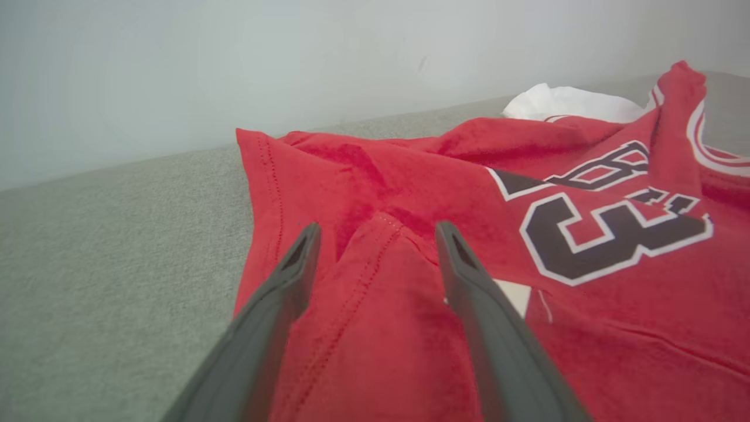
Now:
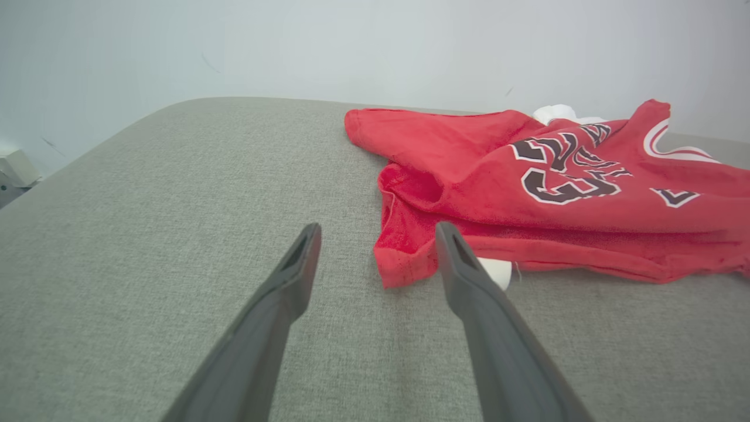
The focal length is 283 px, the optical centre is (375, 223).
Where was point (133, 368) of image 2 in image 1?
out of view
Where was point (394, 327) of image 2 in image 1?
out of view
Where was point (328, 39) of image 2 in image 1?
[114, 33]
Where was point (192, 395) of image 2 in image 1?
on the gripper
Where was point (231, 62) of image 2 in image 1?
out of view
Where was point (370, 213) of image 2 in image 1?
out of view
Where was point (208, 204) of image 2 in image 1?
out of view
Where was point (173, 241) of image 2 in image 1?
out of view
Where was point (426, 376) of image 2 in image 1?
out of view
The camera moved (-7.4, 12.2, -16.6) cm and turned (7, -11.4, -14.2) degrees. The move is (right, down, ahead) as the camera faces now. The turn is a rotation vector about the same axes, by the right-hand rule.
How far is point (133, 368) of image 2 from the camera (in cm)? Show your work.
In image 1: out of view, so can't triangulate
Depth by eye: about 14.5 cm
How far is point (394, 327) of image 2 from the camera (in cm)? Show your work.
In image 1: out of view, so can't triangulate
Depth by eye: about 16.4 cm
